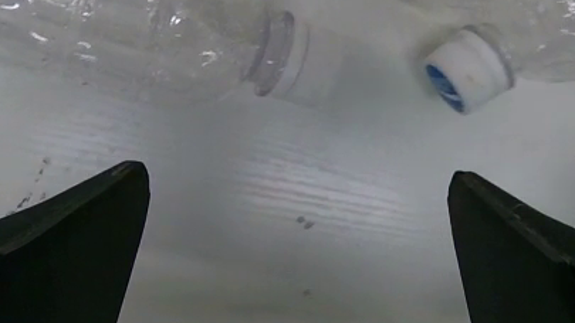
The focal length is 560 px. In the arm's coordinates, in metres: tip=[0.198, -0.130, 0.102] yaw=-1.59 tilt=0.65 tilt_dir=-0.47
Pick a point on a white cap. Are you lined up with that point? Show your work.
White cap: pixel (467, 70)
Going straight down, the gripper lands at: (232, 91)
Gap right in the picture ≈ 0.102 m
Gap up in the picture ≈ 0.007 m
Picture right, in the arm's axes = (cos(yaw), sin(yaw)) = (cos(-1.59), sin(-1.59)) = (-0.019, -1.000)
Picture up, in the arm's axes = (-sin(yaw), cos(yaw)) = (1.000, -0.019)
Move = gap right × picture right + gap up × picture up = 0.102 × (-0.019, -1.000) + 0.007 × (1.000, -0.019) = (0.005, -0.102) m
Target = tip + move = (0.198, -0.130) + (0.005, -0.102) = (0.203, -0.232) m
Length of the move = √(0.005² + (-0.102)²) = 0.102 m
Lined up (within 0.02 m)? 0.102 ≥ 0.02, so no
